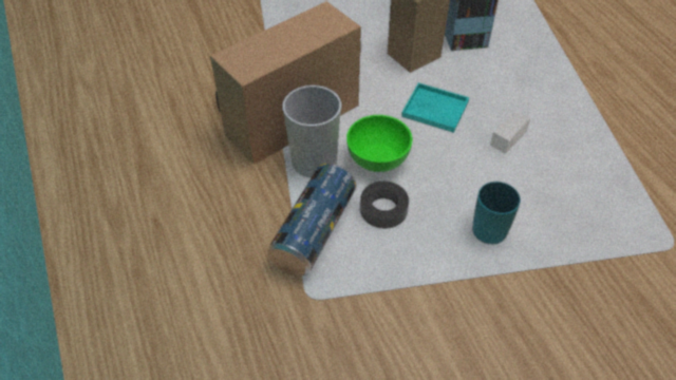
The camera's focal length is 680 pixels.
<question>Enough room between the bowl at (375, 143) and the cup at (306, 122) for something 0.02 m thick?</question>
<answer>No.</answer>
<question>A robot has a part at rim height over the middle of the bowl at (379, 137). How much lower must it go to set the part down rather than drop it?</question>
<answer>About 0.03 m.</answer>
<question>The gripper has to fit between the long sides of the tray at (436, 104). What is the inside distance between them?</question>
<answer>About 0.06 m.</answer>
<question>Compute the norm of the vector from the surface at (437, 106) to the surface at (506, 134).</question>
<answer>About 0.11 m.</answer>
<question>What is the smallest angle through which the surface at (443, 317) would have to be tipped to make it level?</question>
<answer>About 0°.</answer>
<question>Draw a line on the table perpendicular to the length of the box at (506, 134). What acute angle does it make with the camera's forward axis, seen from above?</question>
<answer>About 49°.</answer>
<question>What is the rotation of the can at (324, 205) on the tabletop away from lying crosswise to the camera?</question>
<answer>About 66°.</answer>
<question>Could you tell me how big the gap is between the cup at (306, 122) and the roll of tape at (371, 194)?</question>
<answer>About 0.06 m.</answer>
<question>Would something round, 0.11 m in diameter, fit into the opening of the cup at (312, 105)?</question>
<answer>No.</answer>
